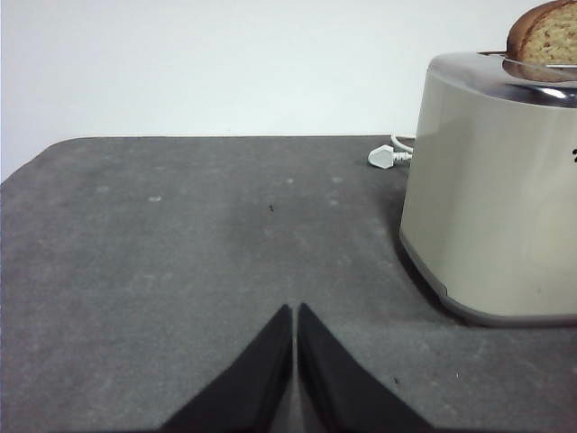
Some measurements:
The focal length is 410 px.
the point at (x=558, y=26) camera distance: 303 mm
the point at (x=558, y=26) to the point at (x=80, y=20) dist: 641 mm
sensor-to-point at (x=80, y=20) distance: 632 mm
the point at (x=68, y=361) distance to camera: 284 mm
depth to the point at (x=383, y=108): 745 mm
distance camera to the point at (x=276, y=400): 92 mm
